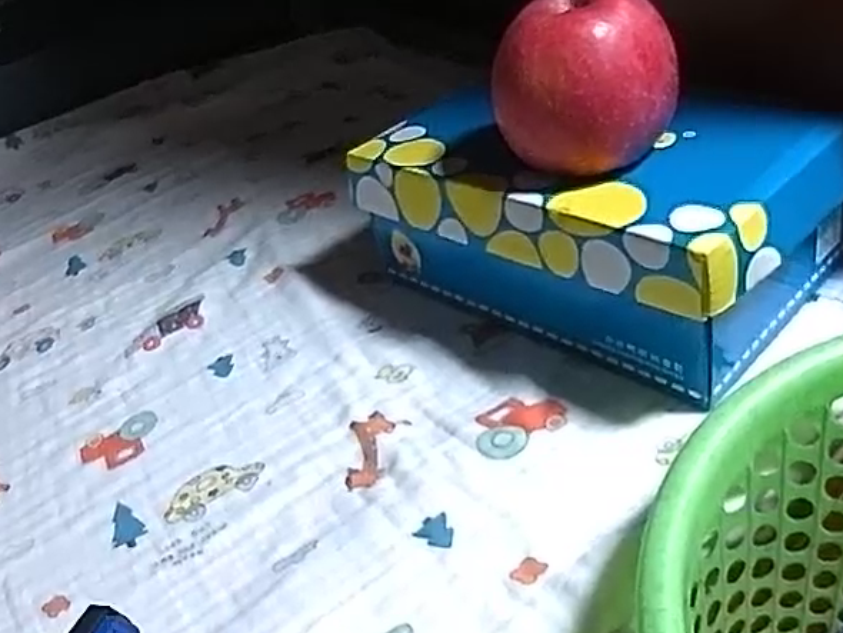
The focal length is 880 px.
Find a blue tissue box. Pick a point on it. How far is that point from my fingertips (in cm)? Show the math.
Where the fingertips would meet: pixel (496, 613), depth: about 12.9 cm
Blue tissue box: pixel (676, 265), depth: about 33.5 cm
Forward = object depth - fingertip depth = 33.5 - 12.9 = 20.6 cm
Right of the fingertips: about 7.2 cm
Down from the fingertips: about -7.7 cm
Distance = sqrt(forward^2 + right^2 + down^2) = sqrt(20.6^2 + 7.2^2 + (-7.7)^2) = 23.1 cm
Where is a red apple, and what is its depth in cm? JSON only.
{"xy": [589, 70], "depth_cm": 34.8}
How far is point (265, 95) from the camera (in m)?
0.786
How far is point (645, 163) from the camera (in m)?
0.388
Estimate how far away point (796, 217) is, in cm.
36.8
